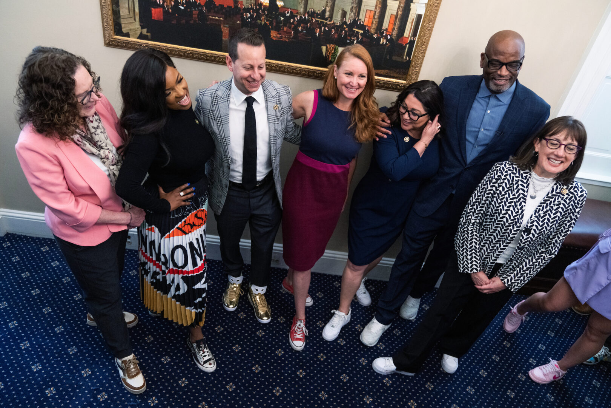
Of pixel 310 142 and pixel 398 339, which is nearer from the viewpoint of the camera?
pixel 310 142

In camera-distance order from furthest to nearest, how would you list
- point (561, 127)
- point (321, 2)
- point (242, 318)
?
1. point (242, 318)
2. point (321, 2)
3. point (561, 127)

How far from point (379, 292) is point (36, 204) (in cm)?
263

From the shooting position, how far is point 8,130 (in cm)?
235

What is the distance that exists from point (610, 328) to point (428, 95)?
5.21 ft

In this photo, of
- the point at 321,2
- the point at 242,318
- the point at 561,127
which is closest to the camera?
the point at 561,127

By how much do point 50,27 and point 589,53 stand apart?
3.11 m

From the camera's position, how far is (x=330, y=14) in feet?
6.37

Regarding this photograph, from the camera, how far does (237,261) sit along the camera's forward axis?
2.40 metres

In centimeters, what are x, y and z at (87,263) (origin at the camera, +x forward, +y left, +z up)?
(162, 98, -27)

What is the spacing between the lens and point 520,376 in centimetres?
231

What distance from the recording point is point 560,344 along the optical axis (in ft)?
8.32

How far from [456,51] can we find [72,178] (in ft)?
6.71

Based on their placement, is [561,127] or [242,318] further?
[242,318]

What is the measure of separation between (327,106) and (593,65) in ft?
6.19

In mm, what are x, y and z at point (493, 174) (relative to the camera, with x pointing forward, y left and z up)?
(1736, -901, 142)

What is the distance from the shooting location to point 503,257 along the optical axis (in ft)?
6.11

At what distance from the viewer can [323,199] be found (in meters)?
2.02

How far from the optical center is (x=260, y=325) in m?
2.38

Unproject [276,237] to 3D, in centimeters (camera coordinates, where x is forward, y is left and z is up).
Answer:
(277, 22, -25)

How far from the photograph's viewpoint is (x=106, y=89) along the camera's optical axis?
220 cm

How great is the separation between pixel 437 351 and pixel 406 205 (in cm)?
106
